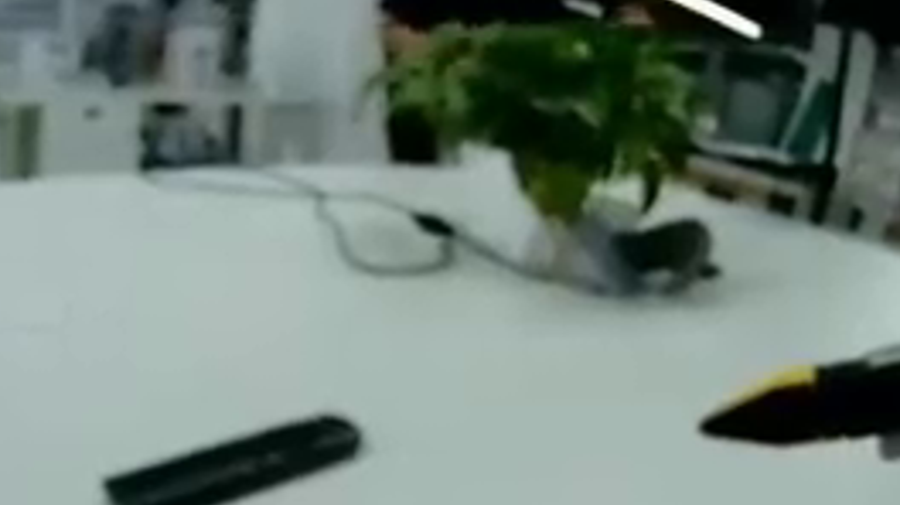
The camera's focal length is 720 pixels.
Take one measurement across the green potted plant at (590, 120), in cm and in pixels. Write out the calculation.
Actual size ≈ 29.5 cm
Edge pixels: (469, 28), (667, 179)
Apparent size = √((667 − 469)² + (179 − 28)²) = 249 px
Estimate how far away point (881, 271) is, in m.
1.16
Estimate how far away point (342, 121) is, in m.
2.97
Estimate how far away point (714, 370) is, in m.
0.61
